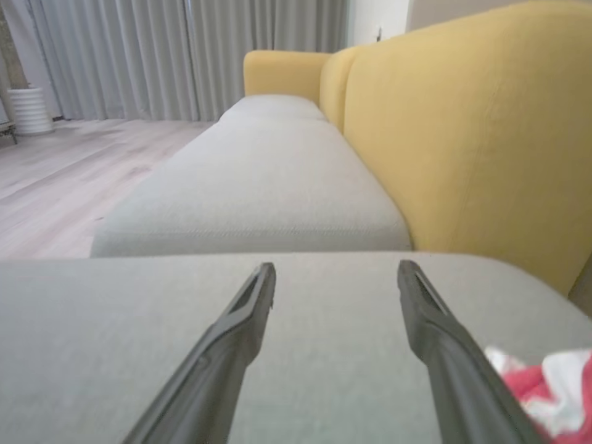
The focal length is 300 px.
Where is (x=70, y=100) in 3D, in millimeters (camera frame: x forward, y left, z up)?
(3474, 2338, 1257)

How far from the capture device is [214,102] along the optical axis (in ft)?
11.374

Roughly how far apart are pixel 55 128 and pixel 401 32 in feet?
10.376

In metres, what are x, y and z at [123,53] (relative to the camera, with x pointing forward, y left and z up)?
(3.295, 1.696, 1.660)

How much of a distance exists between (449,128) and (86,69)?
3.956 m

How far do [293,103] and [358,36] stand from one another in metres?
1.151

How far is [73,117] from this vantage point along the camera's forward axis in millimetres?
3550

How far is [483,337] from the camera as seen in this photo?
237 mm

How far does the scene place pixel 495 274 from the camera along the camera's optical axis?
1.132 ft

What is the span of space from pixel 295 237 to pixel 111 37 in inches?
146.84

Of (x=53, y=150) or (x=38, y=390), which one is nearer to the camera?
(x=38, y=390)

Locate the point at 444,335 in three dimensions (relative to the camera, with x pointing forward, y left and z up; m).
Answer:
(0.068, -0.036, -0.027)

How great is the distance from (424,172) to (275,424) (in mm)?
483

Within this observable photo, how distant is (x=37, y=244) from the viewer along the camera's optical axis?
1.150 meters

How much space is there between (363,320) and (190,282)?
0.173 m

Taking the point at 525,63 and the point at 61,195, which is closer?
the point at 525,63

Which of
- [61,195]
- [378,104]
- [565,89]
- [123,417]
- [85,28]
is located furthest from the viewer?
[85,28]

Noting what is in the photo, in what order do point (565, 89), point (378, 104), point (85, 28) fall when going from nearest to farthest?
point (565, 89) < point (378, 104) < point (85, 28)

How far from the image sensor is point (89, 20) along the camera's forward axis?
3.170 metres

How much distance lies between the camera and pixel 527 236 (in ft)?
1.471

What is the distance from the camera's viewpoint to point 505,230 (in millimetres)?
443

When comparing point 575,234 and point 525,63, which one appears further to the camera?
point 575,234

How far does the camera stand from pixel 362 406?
0.601ft
